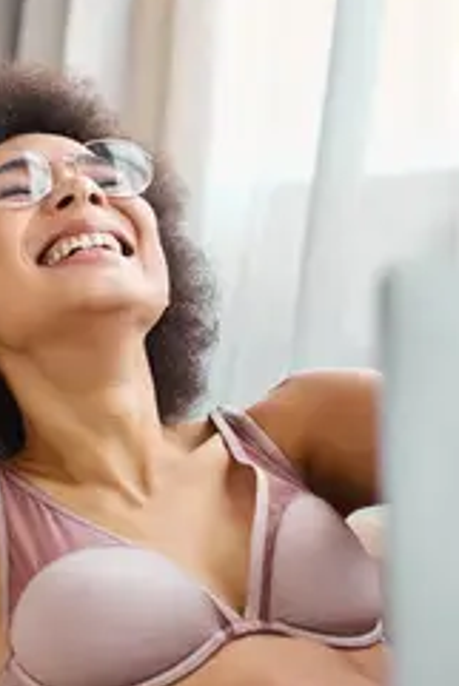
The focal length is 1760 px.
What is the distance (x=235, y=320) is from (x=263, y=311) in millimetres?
40

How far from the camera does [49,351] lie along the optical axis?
1.30 m

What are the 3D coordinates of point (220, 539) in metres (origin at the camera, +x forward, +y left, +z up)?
(1.26, 0.01, -0.14)

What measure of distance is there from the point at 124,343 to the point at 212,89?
1.16 metres

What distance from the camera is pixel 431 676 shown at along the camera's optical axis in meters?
0.64

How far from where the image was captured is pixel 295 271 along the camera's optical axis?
2.28 meters

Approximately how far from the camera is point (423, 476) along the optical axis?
2.10ft

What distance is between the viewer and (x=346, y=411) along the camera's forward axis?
1373 mm

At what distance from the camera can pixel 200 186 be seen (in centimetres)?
239

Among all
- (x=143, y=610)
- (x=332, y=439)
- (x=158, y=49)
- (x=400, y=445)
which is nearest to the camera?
(x=400, y=445)

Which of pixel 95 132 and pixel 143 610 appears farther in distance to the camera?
pixel 95 132

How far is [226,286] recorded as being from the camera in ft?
7.78

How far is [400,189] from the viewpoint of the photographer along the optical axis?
2.10 metres

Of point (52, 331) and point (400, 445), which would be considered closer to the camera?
point (400, 445)

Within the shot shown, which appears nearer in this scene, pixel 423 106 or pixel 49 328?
pixel 49 328

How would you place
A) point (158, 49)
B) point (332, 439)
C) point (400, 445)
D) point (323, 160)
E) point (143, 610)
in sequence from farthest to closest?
point (158, 49), point (323, 160), point (332, 439), point (143, 610), point (400, 445)

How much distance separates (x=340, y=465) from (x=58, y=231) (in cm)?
28

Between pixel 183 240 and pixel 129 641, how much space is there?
512 mm

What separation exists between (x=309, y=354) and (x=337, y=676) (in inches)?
37.4

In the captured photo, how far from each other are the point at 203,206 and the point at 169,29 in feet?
0.93

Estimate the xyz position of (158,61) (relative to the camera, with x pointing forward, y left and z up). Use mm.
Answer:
(2549, 101, 402)

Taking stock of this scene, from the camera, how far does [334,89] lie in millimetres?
2085

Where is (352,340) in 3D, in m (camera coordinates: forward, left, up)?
(2.10, -0.15, 0.00)
